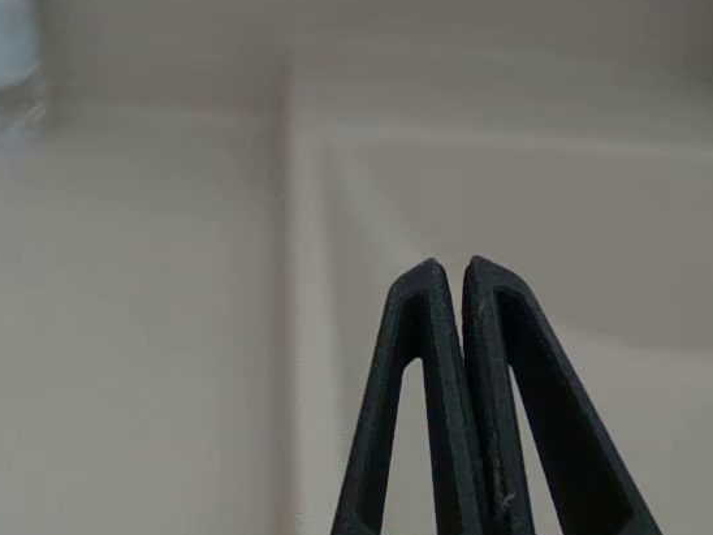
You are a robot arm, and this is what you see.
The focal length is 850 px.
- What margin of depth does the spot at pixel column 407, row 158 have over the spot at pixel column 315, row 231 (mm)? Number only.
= 101
